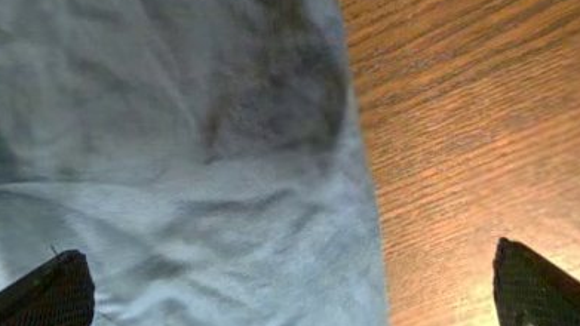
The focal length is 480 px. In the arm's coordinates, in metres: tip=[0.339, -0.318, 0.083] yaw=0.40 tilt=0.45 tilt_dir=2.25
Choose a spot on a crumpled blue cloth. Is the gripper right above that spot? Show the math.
Crumpled blue cloth: pixel (174, 102)
Where the gripper would land: (304, 194)
Offset right in the picture ≈ -0.052 m
Offset up in the picture ≈ 0.035 m
Picture right, in the arm's axes = (cos(yaw), sin(yaw)) = (cos(0.40), sin(0.40)) = (0.921, 0.389)
Picture up, in the arm's axes = (-sin(yaw), cos(yaw)) = (-0.389, 0.921)
Move = offset right × picture right + offset up × picture up = -0.052 × (0.921, 0.389) + 0.035 × (-0.389, 0.921) = (-0.062, 0.012) m
Target = tip + move = (0.339, -0.318) + (-0.062, 0.012) = (0.277, -0.306) m
Distance to move = √((-0.062)² + 0.012²) = 0.063 m
Lined up (within 0.02 m)? 0.063 ≥ 0.02, so no
